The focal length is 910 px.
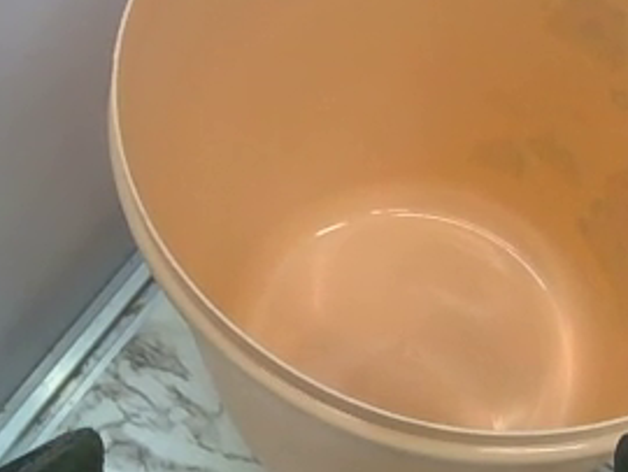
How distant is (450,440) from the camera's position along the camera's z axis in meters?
0.238

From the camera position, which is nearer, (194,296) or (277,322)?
(194,296)

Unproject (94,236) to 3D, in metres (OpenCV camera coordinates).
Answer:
(-0.119, 0.001, 0.515)

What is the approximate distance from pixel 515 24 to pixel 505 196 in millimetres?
121

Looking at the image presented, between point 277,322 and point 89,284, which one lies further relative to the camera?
point 89,284

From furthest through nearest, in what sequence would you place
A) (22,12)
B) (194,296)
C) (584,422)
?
(584,422) > (22,12) > (194,296)

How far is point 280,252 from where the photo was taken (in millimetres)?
502

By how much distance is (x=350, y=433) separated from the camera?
0.795ft

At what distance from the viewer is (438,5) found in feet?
1.352

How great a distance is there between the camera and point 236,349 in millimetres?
250

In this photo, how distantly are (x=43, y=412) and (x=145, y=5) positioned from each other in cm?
27.2

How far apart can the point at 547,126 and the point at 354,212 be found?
122mm

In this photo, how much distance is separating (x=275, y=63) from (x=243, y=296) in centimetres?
13.5

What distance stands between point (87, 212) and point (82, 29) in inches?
4.43

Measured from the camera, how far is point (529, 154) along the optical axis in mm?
476

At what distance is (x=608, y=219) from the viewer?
0.454m

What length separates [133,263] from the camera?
0.555 metres

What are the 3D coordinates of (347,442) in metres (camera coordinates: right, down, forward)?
(0.010, 0.059, 0.258)

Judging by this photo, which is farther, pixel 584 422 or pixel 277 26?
pixel 584 422

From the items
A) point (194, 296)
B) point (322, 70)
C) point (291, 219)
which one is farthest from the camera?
point (291, 219)

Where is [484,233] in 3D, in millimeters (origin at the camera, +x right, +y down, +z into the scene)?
(100, -1, 527)

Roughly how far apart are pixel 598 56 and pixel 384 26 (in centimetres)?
9.6

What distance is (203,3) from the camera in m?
0.345
